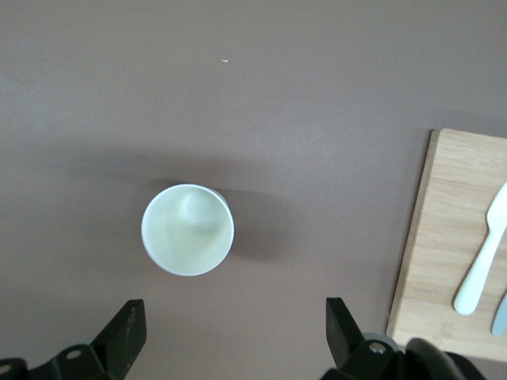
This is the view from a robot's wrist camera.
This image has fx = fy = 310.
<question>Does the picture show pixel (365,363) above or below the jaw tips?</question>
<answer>Pixel (365,363) appears below the jaw tips in the picture.</answer>
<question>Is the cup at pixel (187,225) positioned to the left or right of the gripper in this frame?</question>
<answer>Left, no doubt.</answer>
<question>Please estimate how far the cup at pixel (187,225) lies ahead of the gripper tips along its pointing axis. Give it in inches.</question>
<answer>About 6.3 in.</answer>
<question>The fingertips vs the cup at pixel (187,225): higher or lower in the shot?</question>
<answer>In the shot, the fingertips appear lower than the cup at pixel (187,225).</answer>
